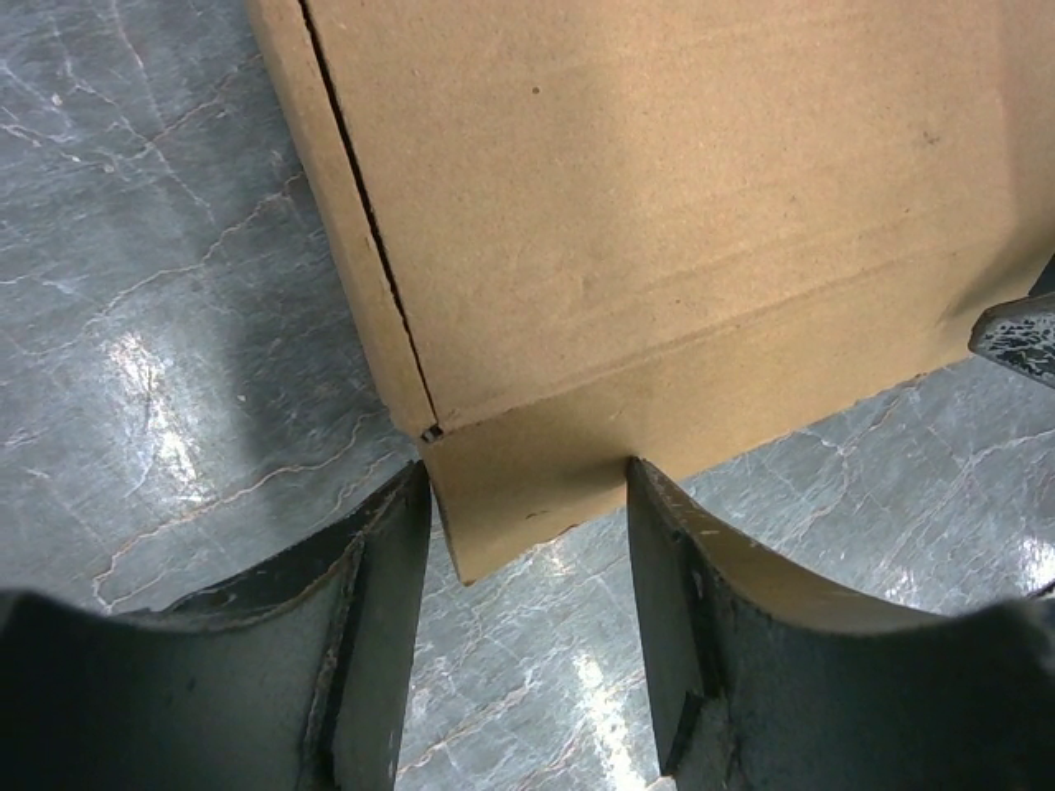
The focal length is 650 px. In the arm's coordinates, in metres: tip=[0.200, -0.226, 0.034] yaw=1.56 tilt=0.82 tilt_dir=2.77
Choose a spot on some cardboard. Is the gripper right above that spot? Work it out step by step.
Cardboard: at (668, 229)
Where the gripper would land: (527, 481)
Gap right in the image ≈ 0.018 m
Gap up in the image ≈ 0.054 m
Image right, in the arm's axes = (cos(yaw), sin(yaw)) = (cos(1.56), sin(1.56)) = (0.011, 1.000)
Image up, in the arm's axes = (-sin(yaw), cos(yaw)) = (-1.000, 0.011)
Move = gap right × image right + gap up × image up = 0.018 × (0.011, 1.000) + 0.054 × (-1.000, 0.011) = (-0.054, 0.019) m
Goal = tip + move = (0.200, -0.226) + (-0.054, 0.019) = (0.146, -0.207) m
Distance to move = √((-0.054)² + 0.019²) = 0.057 m
Lined up (within 0.02 m)? 0.057 ≥ 0.02, so no
